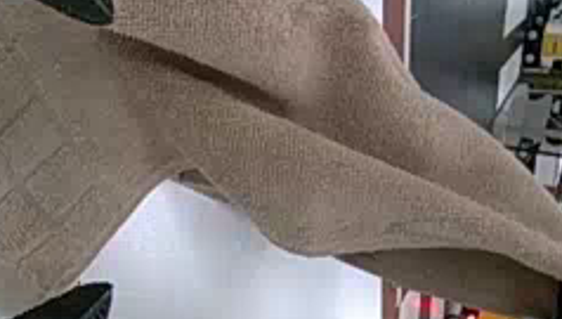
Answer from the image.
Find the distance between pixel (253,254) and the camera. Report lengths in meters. The depth is 0.405 meters.
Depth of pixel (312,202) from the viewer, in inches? It's roughly 9.2 inches from the lens.
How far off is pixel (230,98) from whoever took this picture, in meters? 0.242 meters, roughly.
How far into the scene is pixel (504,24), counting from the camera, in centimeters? Depth: 599.6 centimeters.
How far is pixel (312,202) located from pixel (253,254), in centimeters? It comes to 18.5 centimeters.
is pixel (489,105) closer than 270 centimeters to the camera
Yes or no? No
